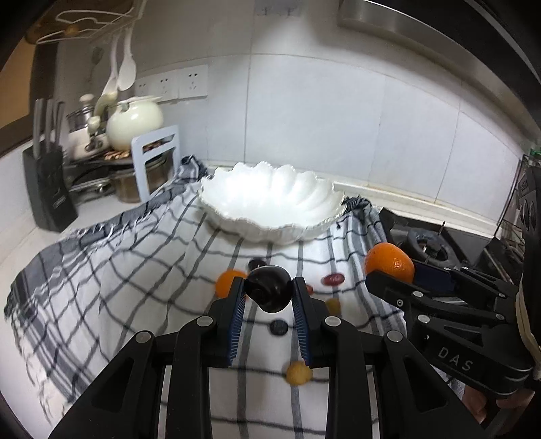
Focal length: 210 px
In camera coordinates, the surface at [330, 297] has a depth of 27 cm.
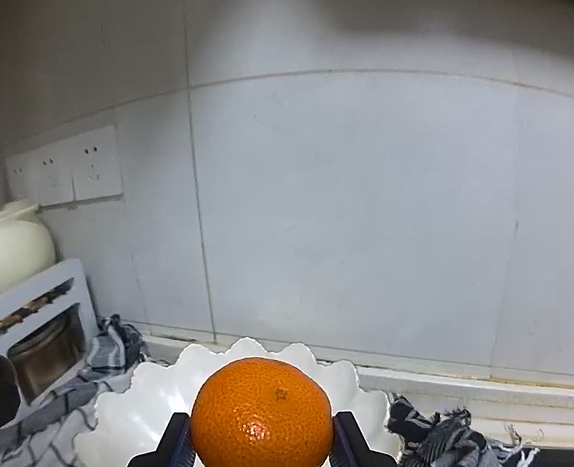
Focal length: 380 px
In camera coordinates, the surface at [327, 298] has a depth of 40 cm.
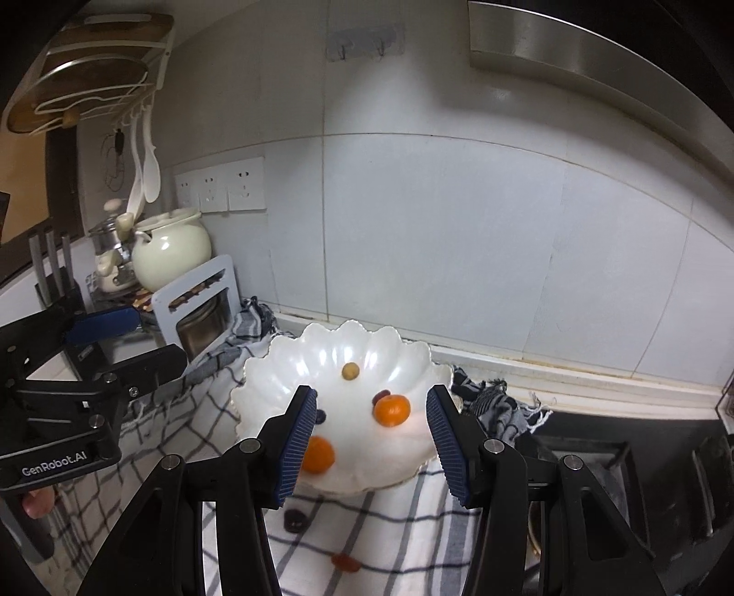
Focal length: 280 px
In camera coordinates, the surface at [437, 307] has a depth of 42 cm.
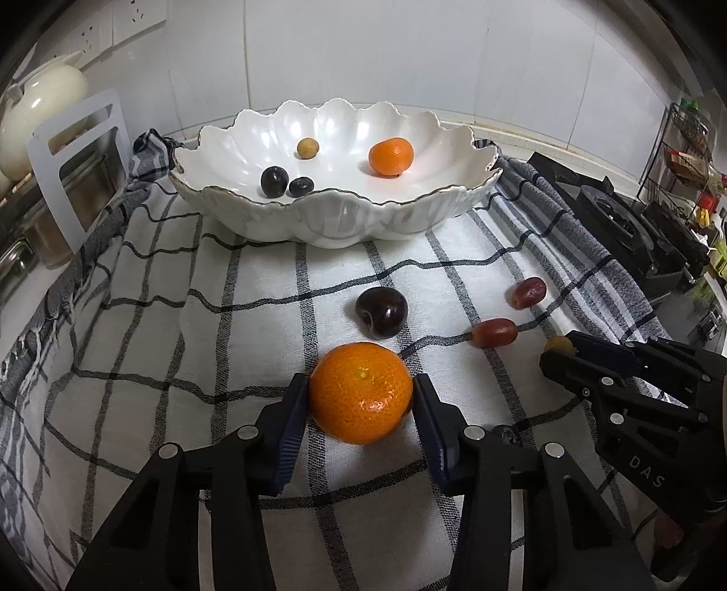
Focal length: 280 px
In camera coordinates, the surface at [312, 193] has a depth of 12 cm.
